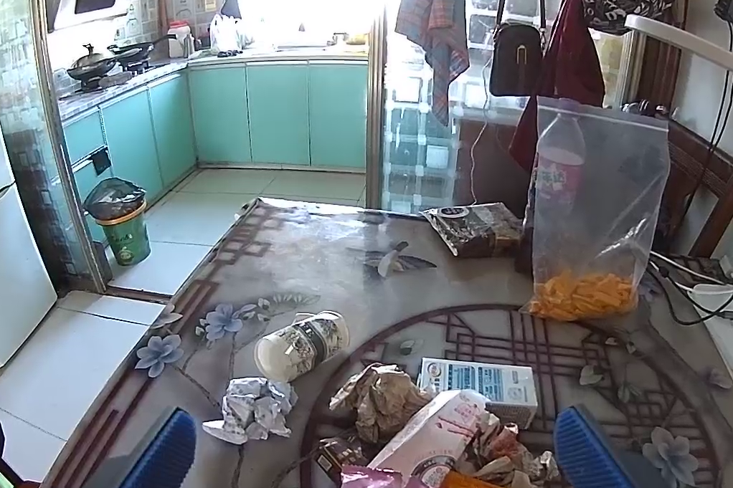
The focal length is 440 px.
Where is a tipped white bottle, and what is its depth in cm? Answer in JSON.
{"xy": [300, 343], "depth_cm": 42.6}
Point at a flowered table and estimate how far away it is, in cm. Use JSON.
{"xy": [630, 350], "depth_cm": 48.3}
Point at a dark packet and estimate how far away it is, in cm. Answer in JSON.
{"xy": [475, 228], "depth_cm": 64.0}
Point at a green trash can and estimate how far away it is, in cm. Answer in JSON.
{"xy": [120, 225], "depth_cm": 177.3}
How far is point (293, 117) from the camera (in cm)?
255.1
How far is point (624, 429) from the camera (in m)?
0.389
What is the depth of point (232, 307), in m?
0.531
